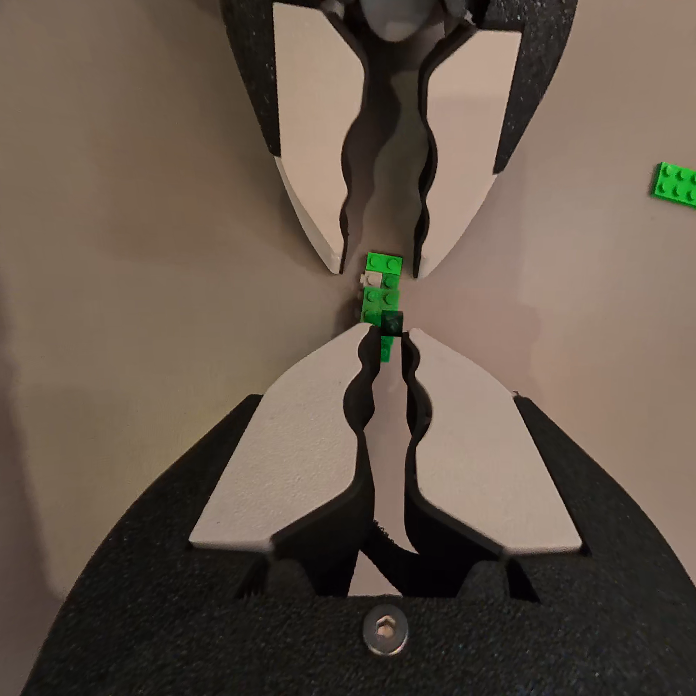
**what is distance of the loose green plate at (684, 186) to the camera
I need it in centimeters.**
18.0 cm

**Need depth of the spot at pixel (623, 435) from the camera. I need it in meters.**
0.191 m

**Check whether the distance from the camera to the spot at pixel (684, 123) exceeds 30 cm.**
No

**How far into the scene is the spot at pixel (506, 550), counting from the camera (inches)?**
2.3 in

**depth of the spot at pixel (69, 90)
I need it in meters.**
0.182 m

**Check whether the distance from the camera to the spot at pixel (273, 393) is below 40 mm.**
No

